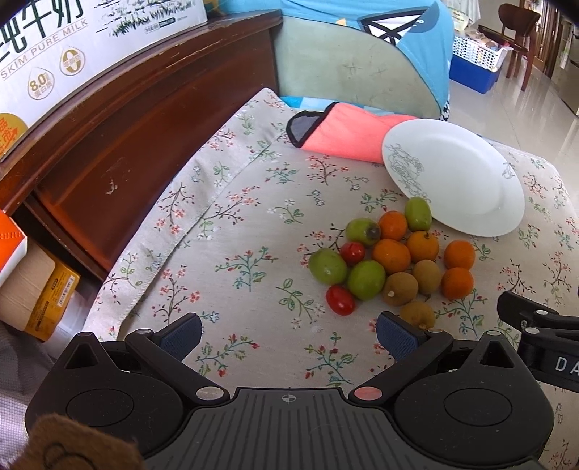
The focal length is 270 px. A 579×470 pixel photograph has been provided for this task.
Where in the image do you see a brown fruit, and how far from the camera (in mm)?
(418, 314), 184 mm

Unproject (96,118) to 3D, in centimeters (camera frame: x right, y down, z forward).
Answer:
(-16.6, -11.3, 16.7)

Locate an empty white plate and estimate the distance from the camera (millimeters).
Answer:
[456,177], 285 millimeters

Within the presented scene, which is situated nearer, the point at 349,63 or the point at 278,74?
the point at 349,63

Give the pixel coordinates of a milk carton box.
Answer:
[54,54]

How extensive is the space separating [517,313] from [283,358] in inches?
6.70

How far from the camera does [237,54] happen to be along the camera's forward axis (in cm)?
31.4

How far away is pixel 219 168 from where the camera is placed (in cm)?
32.2

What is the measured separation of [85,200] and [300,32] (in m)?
0.430

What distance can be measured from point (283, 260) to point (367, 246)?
77 millimetres

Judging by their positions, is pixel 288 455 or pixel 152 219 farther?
pixel 152 219

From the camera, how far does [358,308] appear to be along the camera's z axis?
0.707 feet

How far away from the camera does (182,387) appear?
2.46 inches

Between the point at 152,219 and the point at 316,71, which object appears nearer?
the point at 152,219

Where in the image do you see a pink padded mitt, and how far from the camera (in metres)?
(343, 133), 0.320 metres

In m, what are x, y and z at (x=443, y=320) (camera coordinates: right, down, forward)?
(0.132, 0.061, 0.199)

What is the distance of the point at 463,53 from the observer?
107.1 centimetres

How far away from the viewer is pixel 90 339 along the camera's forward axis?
0.250ft

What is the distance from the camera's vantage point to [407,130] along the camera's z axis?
0.320m

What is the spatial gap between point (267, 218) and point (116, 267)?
0.166 meters

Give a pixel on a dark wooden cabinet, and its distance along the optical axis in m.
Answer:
(126, 144), 0.223 m

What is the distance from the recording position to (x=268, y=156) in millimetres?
347
